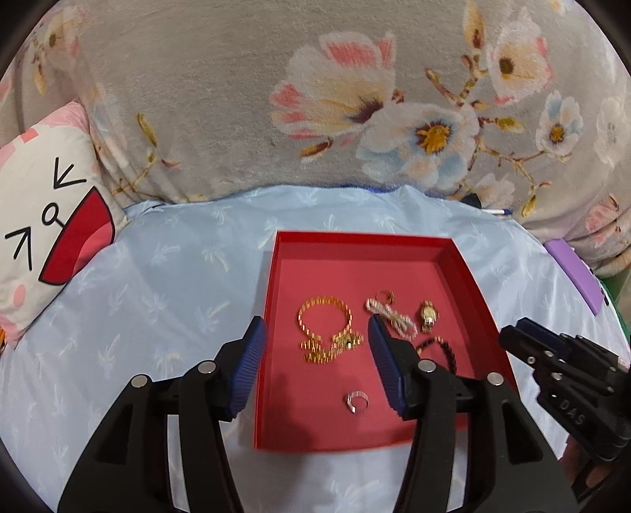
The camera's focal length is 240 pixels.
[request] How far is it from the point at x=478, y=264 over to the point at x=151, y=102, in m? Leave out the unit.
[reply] 0.580
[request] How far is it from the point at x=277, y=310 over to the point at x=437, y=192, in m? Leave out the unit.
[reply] 0.386
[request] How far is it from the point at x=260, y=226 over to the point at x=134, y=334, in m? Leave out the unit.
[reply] 0.236
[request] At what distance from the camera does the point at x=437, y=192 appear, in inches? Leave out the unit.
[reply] 17.2
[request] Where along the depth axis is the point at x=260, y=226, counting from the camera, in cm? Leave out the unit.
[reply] 35.5
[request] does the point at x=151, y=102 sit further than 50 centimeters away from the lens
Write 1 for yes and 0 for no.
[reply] 0
